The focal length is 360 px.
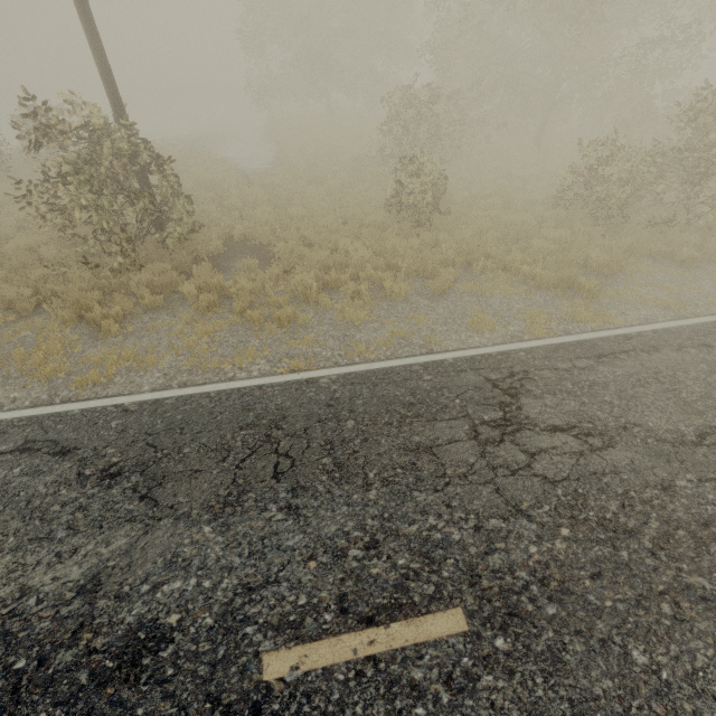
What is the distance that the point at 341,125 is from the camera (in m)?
24.9

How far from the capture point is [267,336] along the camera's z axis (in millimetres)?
6938

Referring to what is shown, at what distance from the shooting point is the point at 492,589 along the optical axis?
3.37m

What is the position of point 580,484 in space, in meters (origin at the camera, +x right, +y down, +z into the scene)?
(2.59, 1.48, 4.18)

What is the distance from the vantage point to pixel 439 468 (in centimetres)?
438

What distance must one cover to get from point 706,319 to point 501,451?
5820 millimetres

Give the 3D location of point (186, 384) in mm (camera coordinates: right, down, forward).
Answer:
(-2816, 431, 5871)

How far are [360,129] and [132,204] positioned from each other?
842 inches

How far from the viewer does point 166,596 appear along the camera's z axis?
335cm

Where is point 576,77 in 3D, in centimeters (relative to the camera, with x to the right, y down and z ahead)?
(1167, -1496, 1911)

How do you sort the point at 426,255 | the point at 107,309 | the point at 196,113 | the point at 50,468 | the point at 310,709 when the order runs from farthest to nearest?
the point at 196,113 > the point at 426,255 > the point at 107,309 > the point at 50,468 > the point at 310,709

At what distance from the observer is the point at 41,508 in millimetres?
4051

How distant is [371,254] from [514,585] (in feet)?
23.6

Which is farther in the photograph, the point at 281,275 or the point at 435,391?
the point at 281,275

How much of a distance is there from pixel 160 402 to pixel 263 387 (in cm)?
152

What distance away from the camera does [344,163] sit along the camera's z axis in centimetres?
1652

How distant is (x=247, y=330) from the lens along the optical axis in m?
7.09

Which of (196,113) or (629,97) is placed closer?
(629,97)

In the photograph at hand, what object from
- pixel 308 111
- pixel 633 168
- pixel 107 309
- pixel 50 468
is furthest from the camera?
pixel 308 111

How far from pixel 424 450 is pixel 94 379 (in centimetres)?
543

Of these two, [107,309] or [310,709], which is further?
[107,309]

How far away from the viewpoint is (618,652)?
9.86 ft

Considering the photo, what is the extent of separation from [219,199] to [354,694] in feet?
44.2
